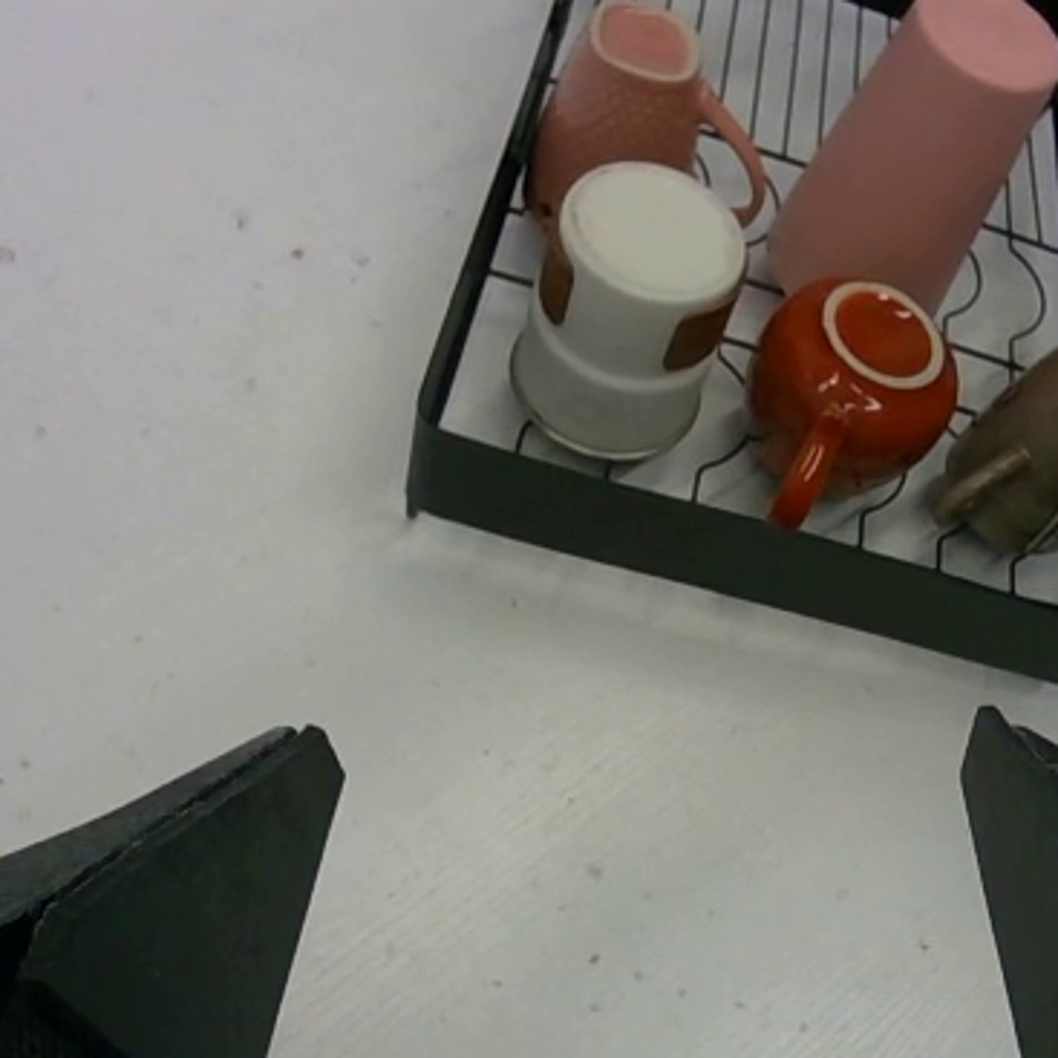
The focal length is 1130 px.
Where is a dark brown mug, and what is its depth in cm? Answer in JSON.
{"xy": [1056, 445], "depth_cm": 42.7}
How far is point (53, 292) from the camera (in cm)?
42.8
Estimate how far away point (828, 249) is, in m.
0.475
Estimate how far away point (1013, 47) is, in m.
0.413
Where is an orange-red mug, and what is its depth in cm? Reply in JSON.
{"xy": [848, 396], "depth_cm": 41.2}
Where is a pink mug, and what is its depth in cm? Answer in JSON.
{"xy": [632, 99], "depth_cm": 41.4}
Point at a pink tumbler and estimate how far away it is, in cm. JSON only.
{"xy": [889, 206], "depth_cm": 44.8}
